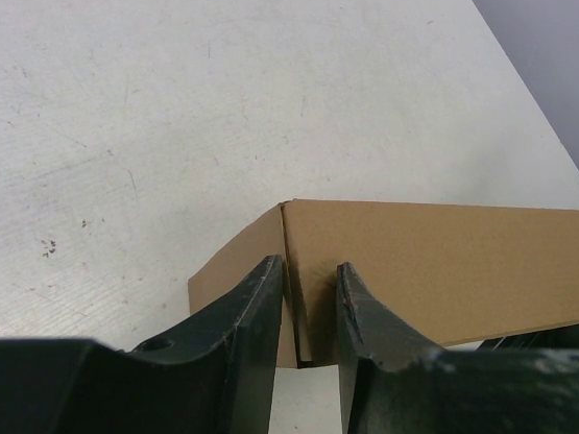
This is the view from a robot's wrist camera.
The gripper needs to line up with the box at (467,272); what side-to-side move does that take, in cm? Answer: Right 7.0 cm.
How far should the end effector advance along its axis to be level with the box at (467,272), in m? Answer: About 0.018 m.
